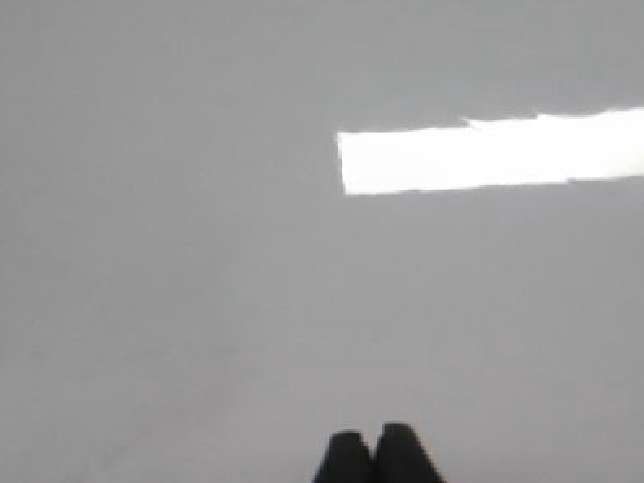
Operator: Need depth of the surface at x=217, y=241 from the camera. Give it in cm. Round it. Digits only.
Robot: 29
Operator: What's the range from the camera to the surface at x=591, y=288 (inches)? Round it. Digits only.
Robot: 10
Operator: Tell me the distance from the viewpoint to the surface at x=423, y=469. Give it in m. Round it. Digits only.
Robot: 0.10
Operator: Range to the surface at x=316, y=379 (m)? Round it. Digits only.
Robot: 0.26
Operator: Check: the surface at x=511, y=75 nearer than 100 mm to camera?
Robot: no
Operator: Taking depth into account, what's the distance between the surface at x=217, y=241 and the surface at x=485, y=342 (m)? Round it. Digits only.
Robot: 0.10
